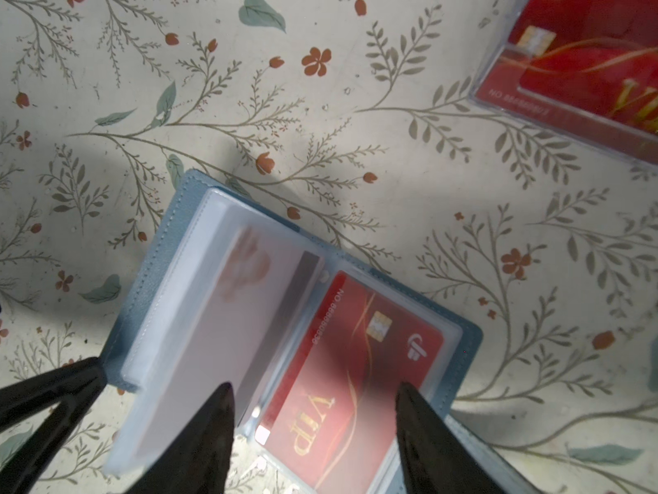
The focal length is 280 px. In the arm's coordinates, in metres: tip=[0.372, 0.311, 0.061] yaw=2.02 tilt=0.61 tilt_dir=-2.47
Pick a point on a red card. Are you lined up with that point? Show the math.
Red card: pixel (346, 367)
Going straight down, the gripper lands at: (326, 365)
Offset right in the image ≈ 0.010 m
Offset up in the image ≈ 0.000 m
Image right, in the arm's axes = (cos(yaw), sin(yaw)) = (cos(2.02), sin(2.02)) = (-0.434, 0.901)
Image up, in the arm's axes = (-sin(yaw), cos(yaw)) = (-0.901, -0.434)
Move = offset right × image right + offset up × image up = 0.010 × (-0.434, 0.901) + 0.000 × (-0.901, -0.434) = (-0.004, 0.009) m
Target = tip + move = (0.372, 0.311) + (-0.004, 0.009) = (0.368, 0.320) m
Distance to move = √((-0.004)² + 0.009²) = 0.010 m
Lined up (within 0.02 m)? 0.010 < 0.02, so yes
